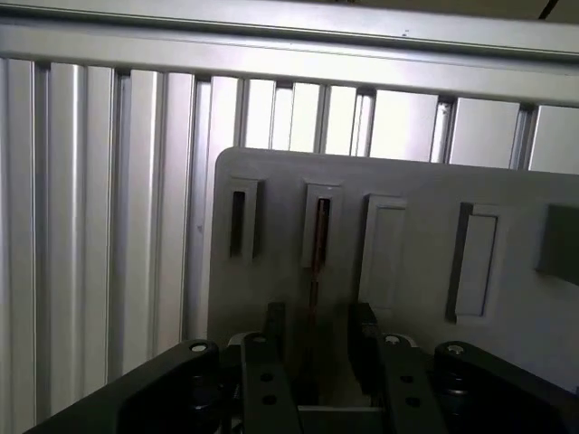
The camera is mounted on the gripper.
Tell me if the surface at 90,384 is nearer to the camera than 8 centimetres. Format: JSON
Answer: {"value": false}
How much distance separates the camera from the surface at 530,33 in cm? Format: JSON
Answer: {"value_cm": 17}
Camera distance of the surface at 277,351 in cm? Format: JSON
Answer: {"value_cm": 10}
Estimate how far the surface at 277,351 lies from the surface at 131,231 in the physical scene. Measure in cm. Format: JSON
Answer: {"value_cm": 12}
